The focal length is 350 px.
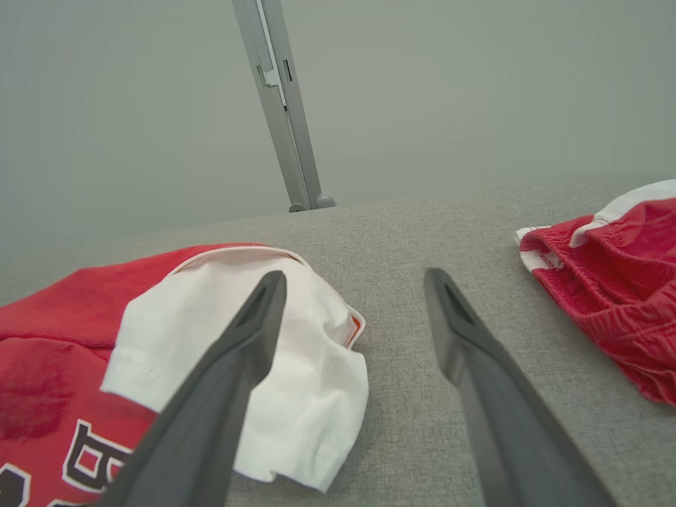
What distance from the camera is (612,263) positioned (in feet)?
0.683

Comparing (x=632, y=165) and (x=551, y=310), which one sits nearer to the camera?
(x=551, y=310)

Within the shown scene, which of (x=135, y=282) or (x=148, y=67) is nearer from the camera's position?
(x=135, y=282)

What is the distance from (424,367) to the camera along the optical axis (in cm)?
20.0

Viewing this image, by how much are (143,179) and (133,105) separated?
0.483 feet

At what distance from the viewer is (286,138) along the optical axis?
663mm

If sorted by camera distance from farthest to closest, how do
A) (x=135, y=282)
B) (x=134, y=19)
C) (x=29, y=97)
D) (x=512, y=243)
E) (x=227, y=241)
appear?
(x=29, y=97)
(x=134, y=19)
(x=227, y=241)
(x=512, y=243)
(x=135, y=282)

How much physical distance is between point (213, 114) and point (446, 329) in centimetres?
66.9

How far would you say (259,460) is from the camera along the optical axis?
14.7 cm

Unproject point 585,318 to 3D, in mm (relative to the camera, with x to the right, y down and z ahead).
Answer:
(125, 33, 173)

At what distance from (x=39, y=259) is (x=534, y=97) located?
795 millimetres

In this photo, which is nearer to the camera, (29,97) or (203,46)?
(203,46)

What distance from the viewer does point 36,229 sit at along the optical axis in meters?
0.795

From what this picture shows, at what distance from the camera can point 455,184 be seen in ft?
2.303

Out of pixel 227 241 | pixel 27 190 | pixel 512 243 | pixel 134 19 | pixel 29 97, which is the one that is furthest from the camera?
pixel 27 190

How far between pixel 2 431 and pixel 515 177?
2.551ft

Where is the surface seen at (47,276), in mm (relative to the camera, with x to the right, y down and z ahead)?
(-319, 25, 375)

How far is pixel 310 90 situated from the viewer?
62.0 cm

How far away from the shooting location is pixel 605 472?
14.5 centimetres

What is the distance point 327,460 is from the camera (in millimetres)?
150

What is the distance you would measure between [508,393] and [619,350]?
0.152 m

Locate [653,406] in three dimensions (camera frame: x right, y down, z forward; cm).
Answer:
(15.4, 7.5, 16.2)

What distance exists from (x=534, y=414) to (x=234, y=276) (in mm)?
161
